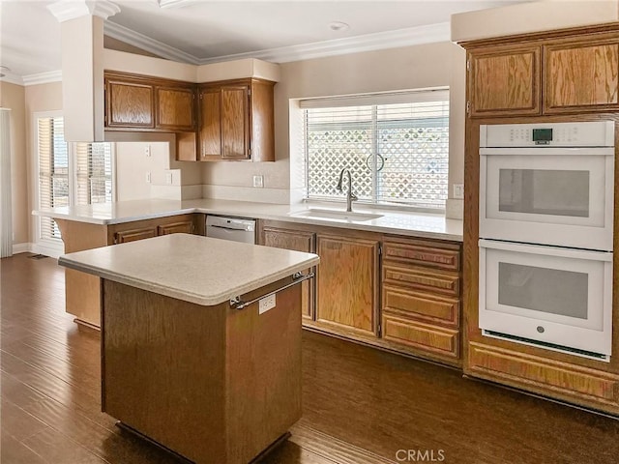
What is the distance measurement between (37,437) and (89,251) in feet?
3.07

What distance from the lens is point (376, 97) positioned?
13.8 ft

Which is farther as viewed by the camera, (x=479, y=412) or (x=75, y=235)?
(x=75, y=235)

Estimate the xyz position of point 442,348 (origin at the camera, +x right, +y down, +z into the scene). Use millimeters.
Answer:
(860, 754, 3291)

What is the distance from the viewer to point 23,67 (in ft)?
20.2

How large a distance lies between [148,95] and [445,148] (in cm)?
257

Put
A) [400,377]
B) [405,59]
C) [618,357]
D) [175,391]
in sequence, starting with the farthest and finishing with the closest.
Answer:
[405,59], [400,377], [618,357], [175,391]

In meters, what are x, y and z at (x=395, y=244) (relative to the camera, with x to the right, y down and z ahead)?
(0.58, 0.08, 3.43)

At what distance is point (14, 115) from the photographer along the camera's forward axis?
21.9 feet

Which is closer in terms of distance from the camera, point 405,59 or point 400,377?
point 400,377

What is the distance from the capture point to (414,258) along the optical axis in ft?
11.0

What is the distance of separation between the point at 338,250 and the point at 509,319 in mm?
1281

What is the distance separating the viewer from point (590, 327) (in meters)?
2.68

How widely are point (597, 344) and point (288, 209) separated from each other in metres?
2.58

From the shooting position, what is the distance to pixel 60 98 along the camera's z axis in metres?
6.30

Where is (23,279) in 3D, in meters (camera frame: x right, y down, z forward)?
(-3.13, 0.52, 5.57)

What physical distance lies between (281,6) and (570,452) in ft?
10.8

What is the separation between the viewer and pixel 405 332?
344 cm

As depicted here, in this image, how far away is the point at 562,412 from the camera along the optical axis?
2.75 m

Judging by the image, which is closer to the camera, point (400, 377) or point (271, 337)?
point (271, 337)

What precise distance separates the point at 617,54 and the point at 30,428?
11.4 feet

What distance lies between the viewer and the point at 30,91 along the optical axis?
670cm

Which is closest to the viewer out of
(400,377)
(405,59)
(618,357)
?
(618,357)
